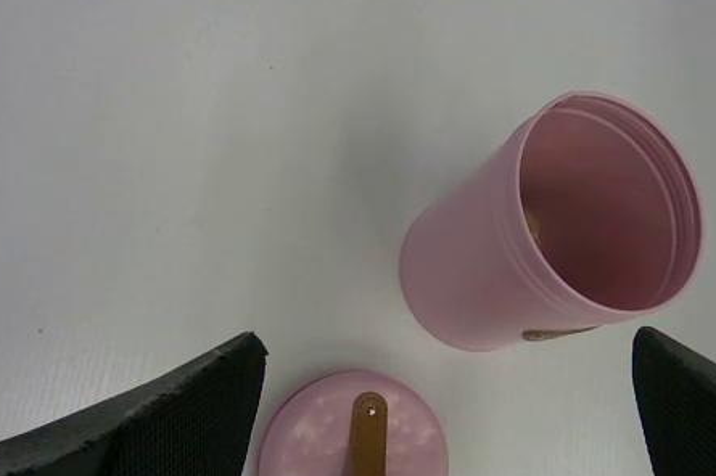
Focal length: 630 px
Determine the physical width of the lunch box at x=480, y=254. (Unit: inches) I'd estimate 3.8 inches.
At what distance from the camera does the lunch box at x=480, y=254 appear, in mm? Close to 305 millimetres.
